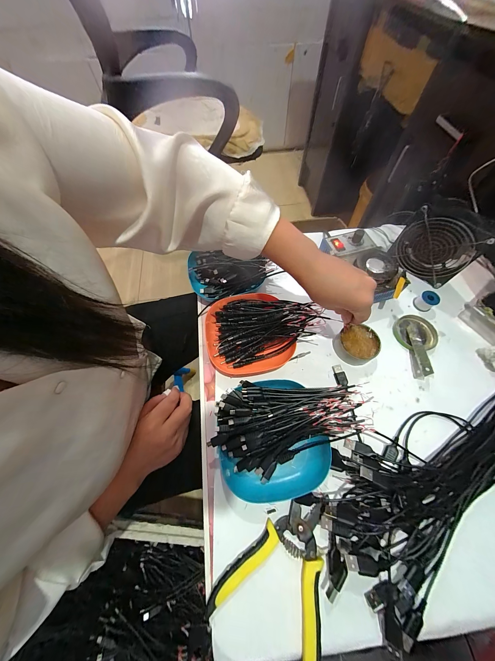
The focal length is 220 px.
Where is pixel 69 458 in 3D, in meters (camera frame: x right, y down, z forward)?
(-0.166, 0.120, 0.206)

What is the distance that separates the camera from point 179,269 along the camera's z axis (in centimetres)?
112.4

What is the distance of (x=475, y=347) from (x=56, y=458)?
1.943 feet

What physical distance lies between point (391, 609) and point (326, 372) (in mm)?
255

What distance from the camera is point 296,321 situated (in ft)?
1.130

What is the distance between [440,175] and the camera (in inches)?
19.56

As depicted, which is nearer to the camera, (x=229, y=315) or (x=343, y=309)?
(x=343, y=309)

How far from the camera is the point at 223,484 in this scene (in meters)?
0.290

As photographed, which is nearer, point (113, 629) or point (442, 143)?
point (113, 629)

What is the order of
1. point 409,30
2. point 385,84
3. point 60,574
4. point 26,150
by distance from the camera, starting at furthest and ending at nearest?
1. point 385,84
2. point 409,30
3. point 60,574
4. point 26,150

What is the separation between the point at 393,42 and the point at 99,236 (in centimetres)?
95.2

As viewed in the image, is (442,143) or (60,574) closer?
(60,574)

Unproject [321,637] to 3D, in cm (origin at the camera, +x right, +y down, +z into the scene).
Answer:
(7.5, 31.3, 22.5)

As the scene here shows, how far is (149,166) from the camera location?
0.224 meters

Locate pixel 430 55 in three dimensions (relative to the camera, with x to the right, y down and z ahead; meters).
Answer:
(0.450, -0.677, 0.542)

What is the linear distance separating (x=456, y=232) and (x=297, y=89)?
1443 millimetres

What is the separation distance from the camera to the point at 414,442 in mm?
304

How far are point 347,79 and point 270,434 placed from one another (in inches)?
51.26

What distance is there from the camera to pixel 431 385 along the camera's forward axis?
1.126ft

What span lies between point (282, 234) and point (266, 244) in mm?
23

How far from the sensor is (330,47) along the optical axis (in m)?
0.892

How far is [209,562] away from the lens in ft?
0.843

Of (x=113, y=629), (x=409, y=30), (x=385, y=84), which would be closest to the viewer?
(x=113, y=629)
